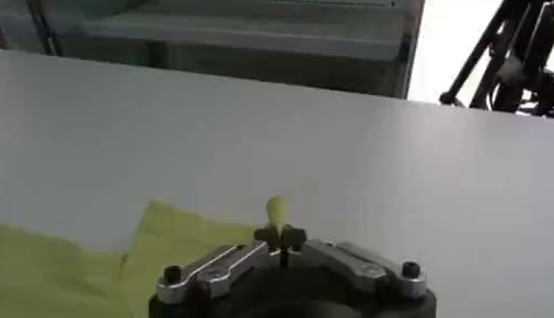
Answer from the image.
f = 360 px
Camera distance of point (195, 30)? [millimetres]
Approximately 951 millimetres.

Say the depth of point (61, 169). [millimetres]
Depth: 288 millimetres.

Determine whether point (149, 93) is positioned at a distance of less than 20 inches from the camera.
yes

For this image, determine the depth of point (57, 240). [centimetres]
It's 22.0 centimetres away.

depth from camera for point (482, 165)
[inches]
Depth: 11.0 inches.

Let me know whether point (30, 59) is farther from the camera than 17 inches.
yes

